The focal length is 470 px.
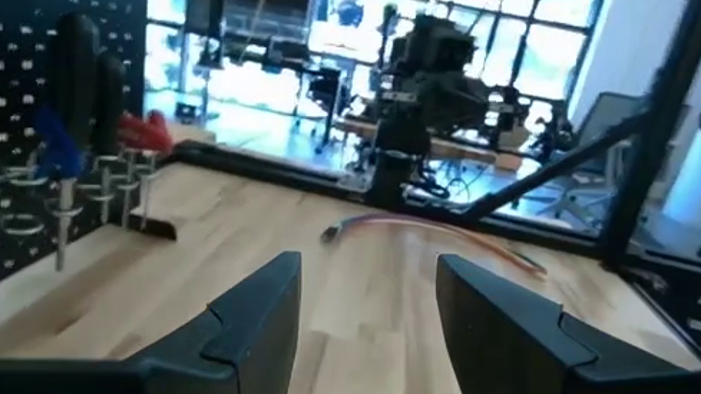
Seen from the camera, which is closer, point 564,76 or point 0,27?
point 0,27

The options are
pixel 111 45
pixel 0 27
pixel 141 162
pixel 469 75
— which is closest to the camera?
pixel 0 27

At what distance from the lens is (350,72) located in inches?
126.03

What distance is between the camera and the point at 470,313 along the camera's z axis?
0.087m

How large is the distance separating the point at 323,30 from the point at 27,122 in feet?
10.553

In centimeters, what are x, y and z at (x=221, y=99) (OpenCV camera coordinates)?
(-96.9, -73.0, 342.9)

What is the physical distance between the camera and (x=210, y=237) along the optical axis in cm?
46.8

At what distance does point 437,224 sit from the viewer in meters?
0.618

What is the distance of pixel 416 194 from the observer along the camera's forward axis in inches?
27.42

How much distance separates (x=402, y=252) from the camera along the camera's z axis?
20.45 inches

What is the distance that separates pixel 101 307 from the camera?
34.0 cm

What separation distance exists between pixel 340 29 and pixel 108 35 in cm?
312.5

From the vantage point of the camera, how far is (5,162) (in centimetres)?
31.0

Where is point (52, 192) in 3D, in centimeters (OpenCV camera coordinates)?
(-23.9, -0.3, 35.7)

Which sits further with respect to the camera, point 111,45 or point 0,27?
point 111,45

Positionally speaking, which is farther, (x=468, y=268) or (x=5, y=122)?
(x=5, y=122)

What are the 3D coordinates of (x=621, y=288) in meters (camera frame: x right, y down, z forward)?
(0.308, 0.105, 0.540)

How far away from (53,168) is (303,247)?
0.811 feet

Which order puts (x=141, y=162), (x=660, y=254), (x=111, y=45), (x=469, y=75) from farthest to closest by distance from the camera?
(x=660, y=254) → (x=469, y=75) → (x=141, y=162) → (x=111, y=45)

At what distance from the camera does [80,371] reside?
35 millimetres

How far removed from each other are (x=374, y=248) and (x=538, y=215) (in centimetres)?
33.1

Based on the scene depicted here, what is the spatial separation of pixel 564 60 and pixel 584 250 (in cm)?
303.5

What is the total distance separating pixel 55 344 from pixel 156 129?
19.2 centimetres
